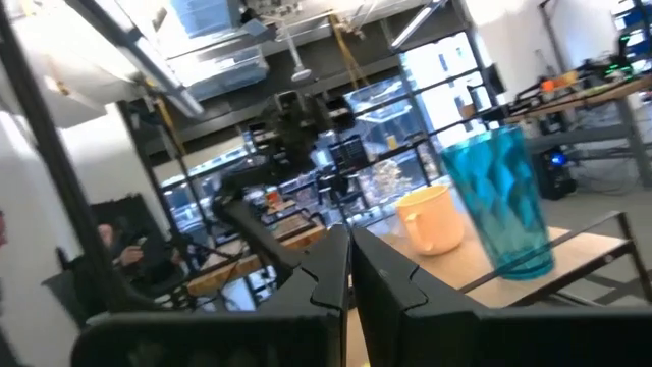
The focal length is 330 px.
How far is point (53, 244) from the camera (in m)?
3.168
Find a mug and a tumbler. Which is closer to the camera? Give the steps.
Mug: pixel (433, 216), depth ≈ 48.1 cm
Tumbler: pixel (504, 199), depth ≈ 33.5 cm
Compare the depths: 33.5 < 48.1
Closer: tumbler
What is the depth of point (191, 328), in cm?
3.5
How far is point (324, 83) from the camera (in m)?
4.577
